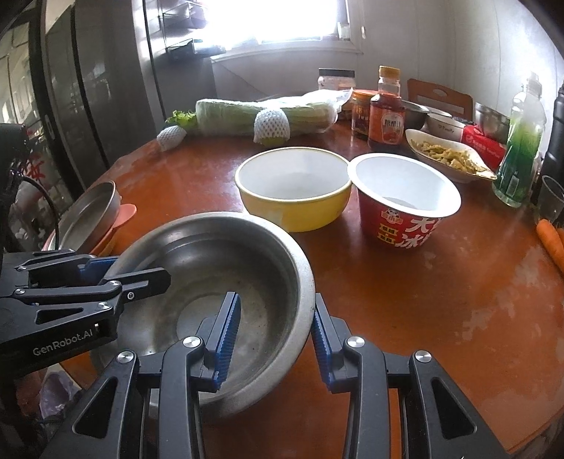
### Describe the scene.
A black robot gripper holds a large metal bowl over a shiny reddish-brown table. Beyond it are a yellow bowl and a red and white one, with a wrapped leafy vegetable, jars, bottles and more dishes towards the back. A bright window lights the room from behind.

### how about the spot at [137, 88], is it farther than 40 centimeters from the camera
Yes.

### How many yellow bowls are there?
Just one.

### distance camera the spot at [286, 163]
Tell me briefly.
Around 24.9 centimeters.

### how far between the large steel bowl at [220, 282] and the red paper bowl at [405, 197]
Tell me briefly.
Roughly 20.1 centimeters.

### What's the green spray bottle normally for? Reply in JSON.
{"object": "green spray bottle", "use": "spraying liquid"}

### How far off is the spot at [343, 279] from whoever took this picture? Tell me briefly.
16.8 centimeters, roughly.

